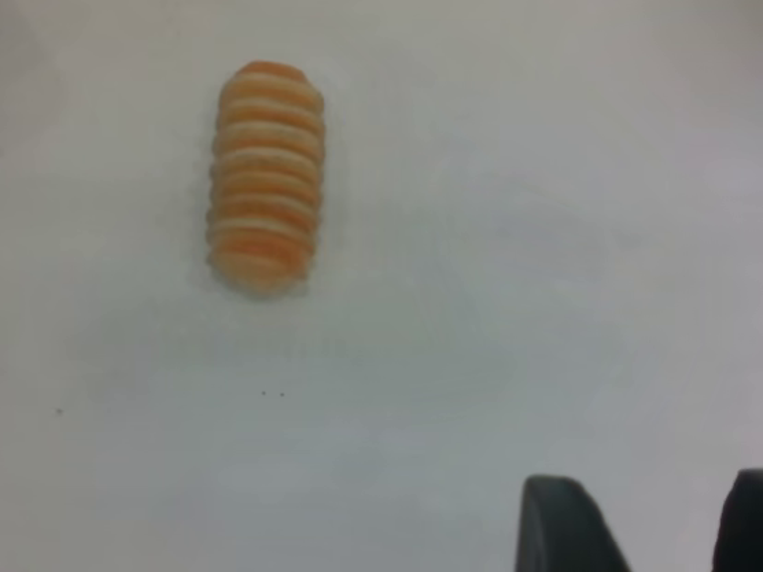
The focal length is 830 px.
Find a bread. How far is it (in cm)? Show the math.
Pixel: (264, 211)
Opposite edges: (211, 173), (319, 182)
Size in pixels = √((319 - 211)² + (182 - 173)²) = 108 px
Real size ≈ 6.1 cm
Distance = focal length · real size / size in pixels = 830 · 6.1 / 108 = 46.9 cm
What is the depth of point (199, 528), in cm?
40.9
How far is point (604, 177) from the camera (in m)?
0.504
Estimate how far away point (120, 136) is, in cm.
51.4
